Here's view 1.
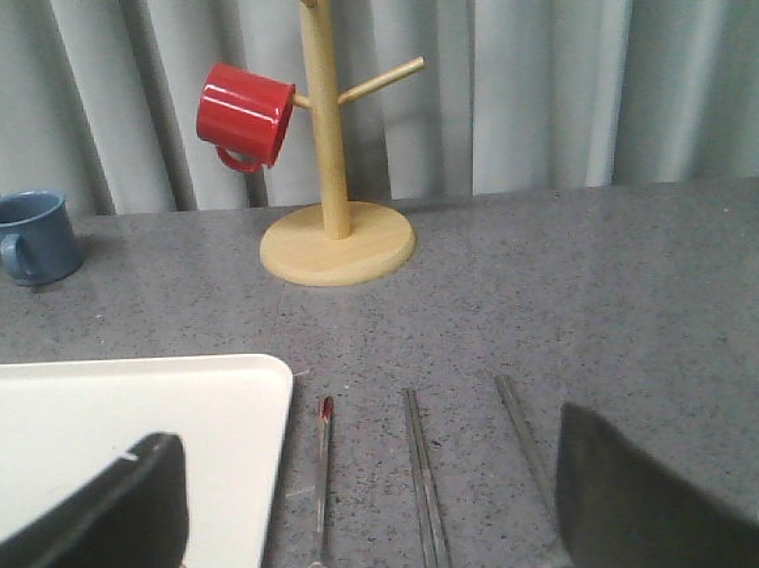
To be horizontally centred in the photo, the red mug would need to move right.
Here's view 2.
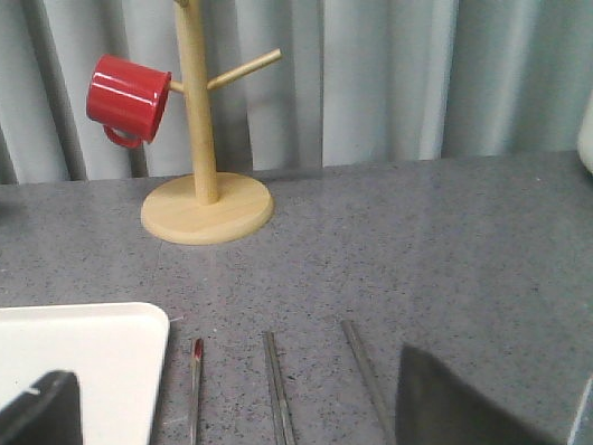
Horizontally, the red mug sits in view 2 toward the left.
